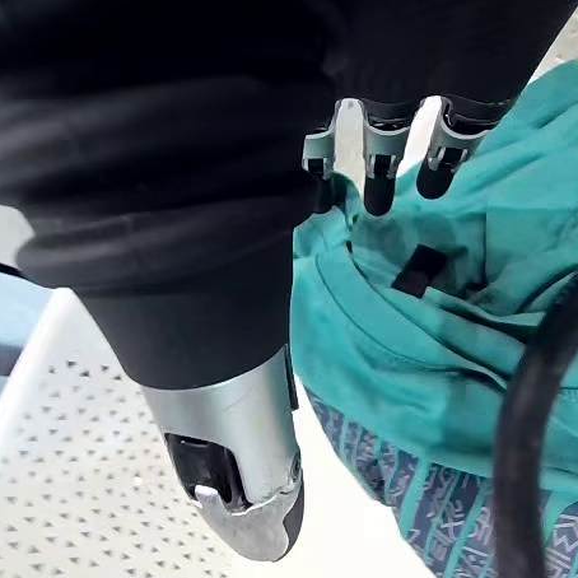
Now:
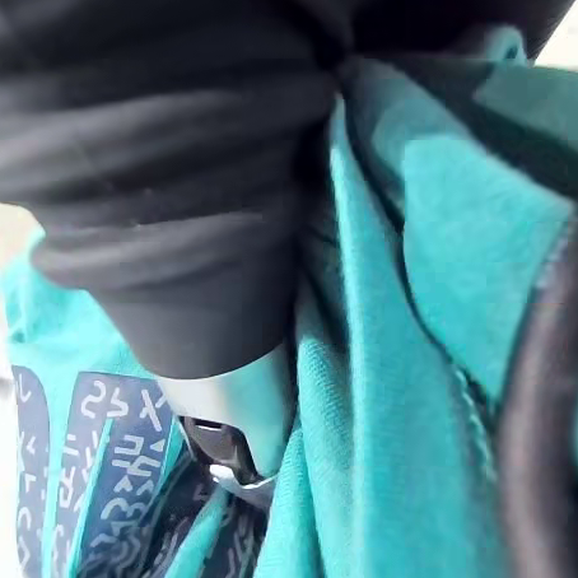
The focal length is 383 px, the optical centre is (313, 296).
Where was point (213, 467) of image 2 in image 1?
on the gripper
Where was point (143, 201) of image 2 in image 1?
on the gripper
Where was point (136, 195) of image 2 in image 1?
on the gripper
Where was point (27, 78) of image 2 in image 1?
on the gripper
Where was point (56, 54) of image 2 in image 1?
on the gripper
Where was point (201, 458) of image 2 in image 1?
on the gripper
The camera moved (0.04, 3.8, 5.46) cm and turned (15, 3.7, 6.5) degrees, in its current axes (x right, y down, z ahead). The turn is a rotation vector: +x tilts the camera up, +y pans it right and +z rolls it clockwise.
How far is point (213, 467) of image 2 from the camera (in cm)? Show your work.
Same point in image 1: it moves with the camera, so can't triangulate
Depth by eye ≈ 7.5 cm
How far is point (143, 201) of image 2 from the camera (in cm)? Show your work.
Same point in image 1: it moves with the camera, so can't triangulate
Depth by eye ≈ 4.8 cm
